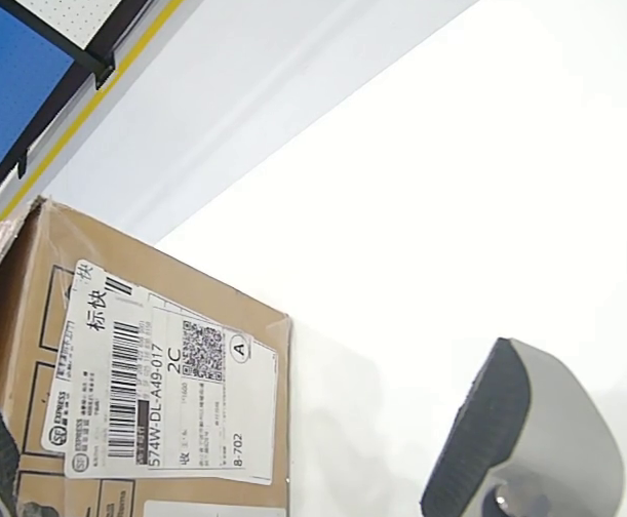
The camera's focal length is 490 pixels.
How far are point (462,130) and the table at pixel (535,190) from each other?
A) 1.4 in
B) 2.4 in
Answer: B)
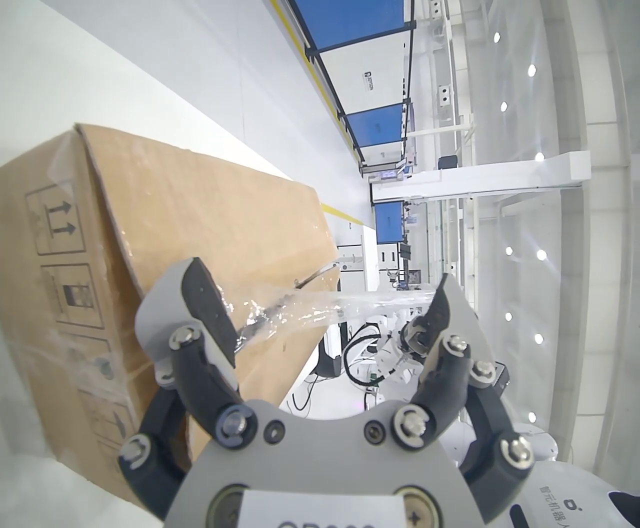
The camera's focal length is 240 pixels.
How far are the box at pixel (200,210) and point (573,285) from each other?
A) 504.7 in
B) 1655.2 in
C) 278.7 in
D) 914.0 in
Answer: C)
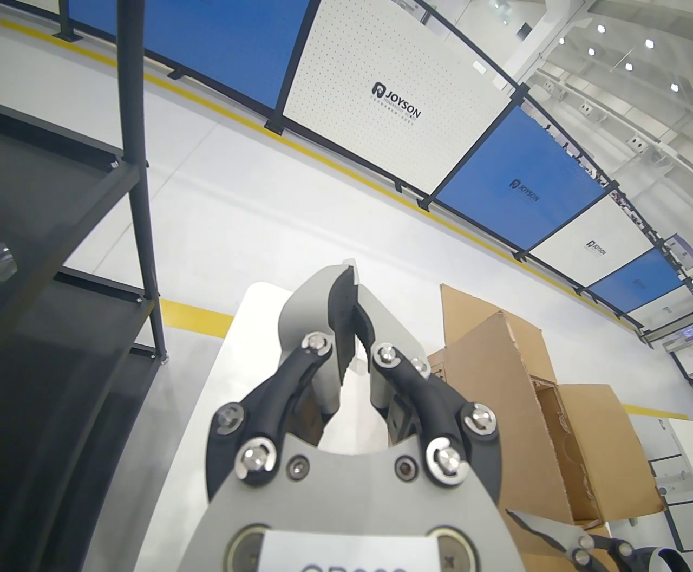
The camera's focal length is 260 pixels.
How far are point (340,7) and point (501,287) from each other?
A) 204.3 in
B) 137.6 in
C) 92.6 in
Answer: C)
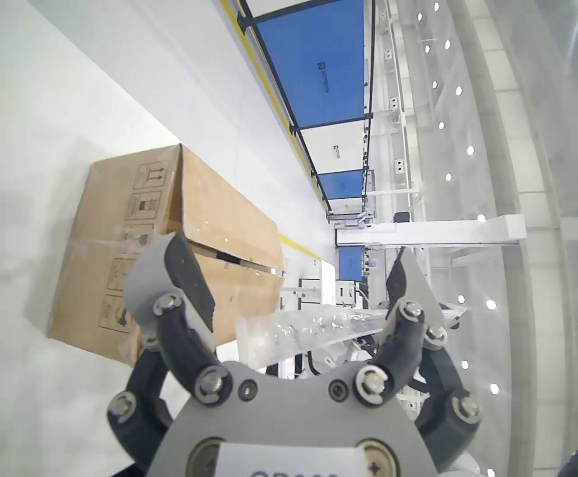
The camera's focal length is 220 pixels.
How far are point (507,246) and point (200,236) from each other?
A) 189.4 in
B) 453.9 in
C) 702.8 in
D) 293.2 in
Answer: D)
